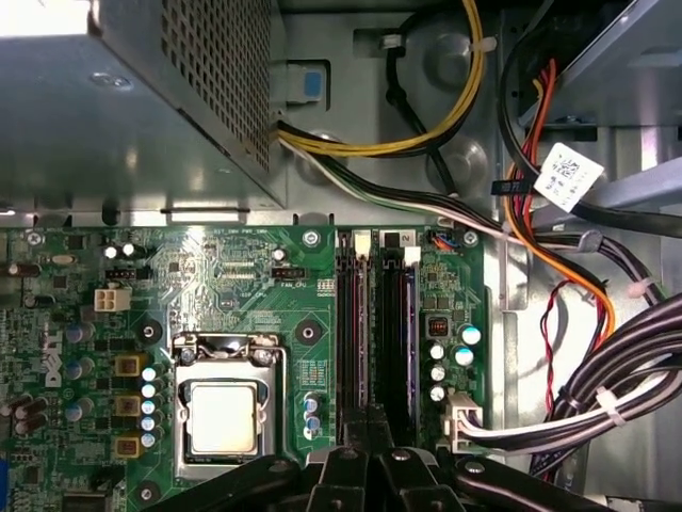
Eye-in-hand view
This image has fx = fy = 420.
How far from the camera would you say the grey power supply at (129, 96) is? (in cm) Roughly is fine. Digits only. 7
Pixel (172, 148) nearer to the lens than pixel (310, 299)? (yes/no) Yes
Depth to pixel (152, 198), please. (in cm) Roughly is fine. Digits only. 18
Does pixel (262, 405) appear closer to the camera than pixel (239, 36) in this picture? (yes/no) No
